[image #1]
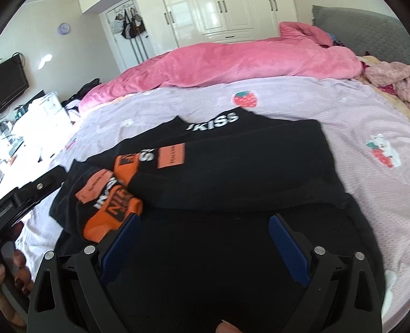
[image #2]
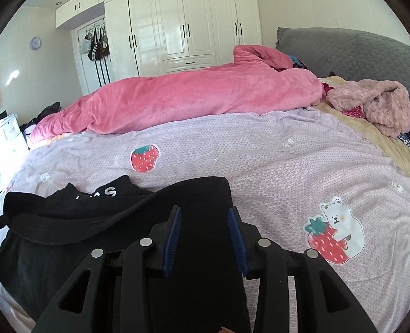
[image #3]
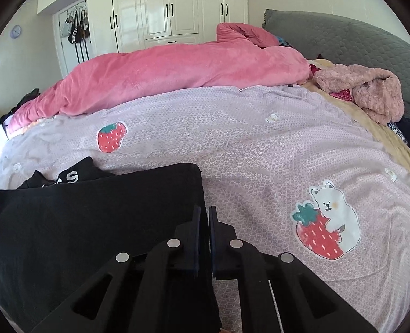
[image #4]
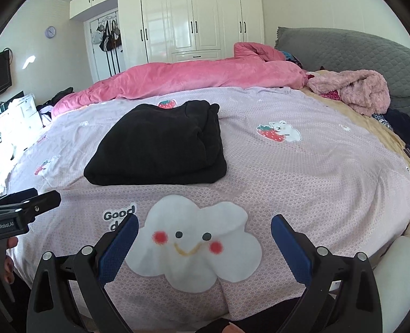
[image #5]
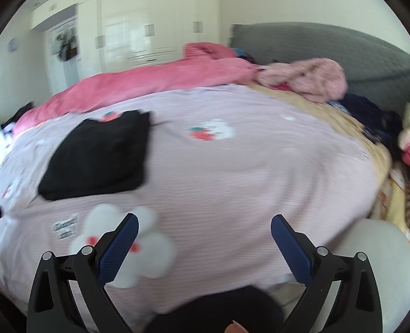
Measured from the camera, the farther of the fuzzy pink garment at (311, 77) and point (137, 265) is the fuzzy pink garment at (311, 77).
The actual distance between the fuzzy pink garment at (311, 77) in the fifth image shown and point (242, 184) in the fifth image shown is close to 81.9 centimeters.
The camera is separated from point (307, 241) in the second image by 14.1 centimeters.
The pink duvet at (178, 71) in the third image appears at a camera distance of 30.2 centimeters.
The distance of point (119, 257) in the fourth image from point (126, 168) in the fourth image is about 14.0 centimeters.
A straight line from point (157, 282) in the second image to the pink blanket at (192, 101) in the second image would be 35.1 centimeters long.
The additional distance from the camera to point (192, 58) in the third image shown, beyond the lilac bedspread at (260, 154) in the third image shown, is 10.7 centimeters.
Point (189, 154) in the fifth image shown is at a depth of 26.6 centimeters.
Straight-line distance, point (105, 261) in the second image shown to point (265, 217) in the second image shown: 16.5 centimeters.
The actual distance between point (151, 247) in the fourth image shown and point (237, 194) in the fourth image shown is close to 10.5 centimeters.
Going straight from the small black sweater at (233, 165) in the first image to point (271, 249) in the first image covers 11.7 centimeters.
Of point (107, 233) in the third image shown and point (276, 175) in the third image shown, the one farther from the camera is point (276, 175) in the third image shown.
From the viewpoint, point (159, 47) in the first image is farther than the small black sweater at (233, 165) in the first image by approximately 181.2 centimeters.
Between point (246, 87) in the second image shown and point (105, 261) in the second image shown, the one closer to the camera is point (105, 261) in the second image shown.
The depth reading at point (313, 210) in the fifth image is 16.5 centimeters.
